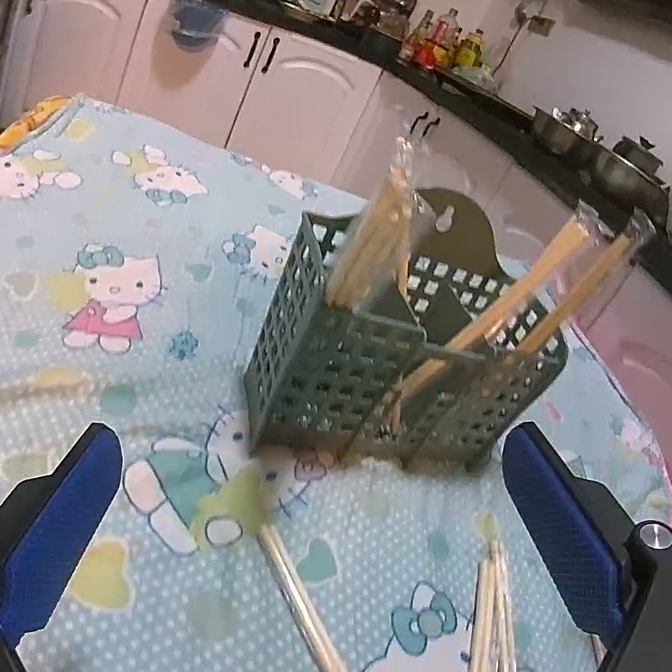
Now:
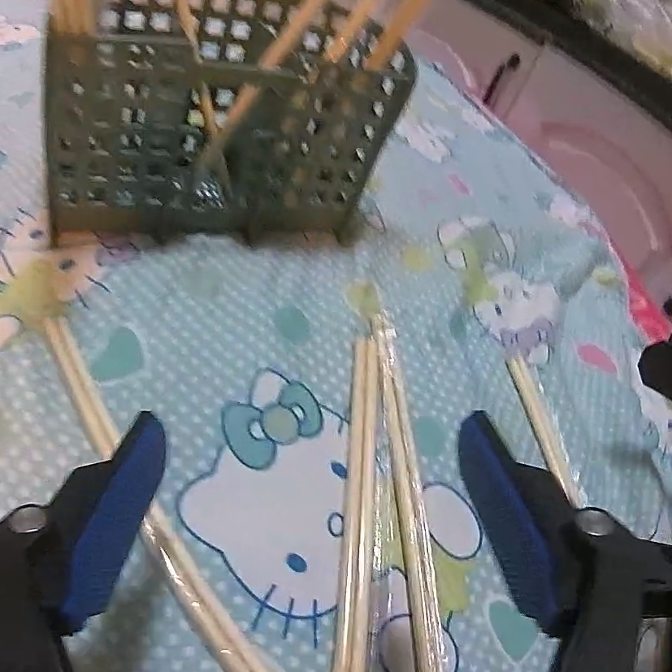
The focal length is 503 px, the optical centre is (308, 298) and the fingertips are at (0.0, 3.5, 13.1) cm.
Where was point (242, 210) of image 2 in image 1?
[408, 445]
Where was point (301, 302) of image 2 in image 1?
[444, 527]
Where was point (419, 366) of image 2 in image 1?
[519, 581]
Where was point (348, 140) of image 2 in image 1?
[499, 402]
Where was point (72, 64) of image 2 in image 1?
[325, 326]
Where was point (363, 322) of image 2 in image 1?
[485, 546]
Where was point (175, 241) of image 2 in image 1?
[352, 463]
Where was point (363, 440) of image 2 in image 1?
[482, 635]
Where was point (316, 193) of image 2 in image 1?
[464, 438]
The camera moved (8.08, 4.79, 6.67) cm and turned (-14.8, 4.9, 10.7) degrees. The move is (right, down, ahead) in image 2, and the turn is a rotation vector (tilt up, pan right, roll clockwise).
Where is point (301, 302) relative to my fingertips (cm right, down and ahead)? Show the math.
Same point in image 1: (444, 527)
Lens distortion: too large to triangulate
Depth by eye ≈ 25.0 cm
Right of the camera = (x - centre x) · depth / focal length = (301 - 308) · 25.0 / 503 = -0.3 cm
Down from the camera = (y - centre y) · depth / focal length = (302 - 298) · 25.0 / 503 = 0.2 cm
From the fingertips = (right, down, depth) - fingertips = (-0.3, 0.2, 25.0) - (0.0, 3.5, 13.1) = (-0.3, -3.3, 11.9) cm
Between the fingers? no
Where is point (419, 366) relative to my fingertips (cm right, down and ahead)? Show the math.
Same point in image 1: (519, 581)
Lens distortion: too large to triangulate
Depth by eye ≈ 24.3 cm
Right of the camera ≈ 5.5 cm
Down from the camera ≈ 3.4 cm
From the fingertips = (right, down, depth) - fingertips = (5.5, 3.4, 24.3) - (0.0, 3.5, 13.1) = (5.5, -0.1, 11.2) cm
Between the fingers? no
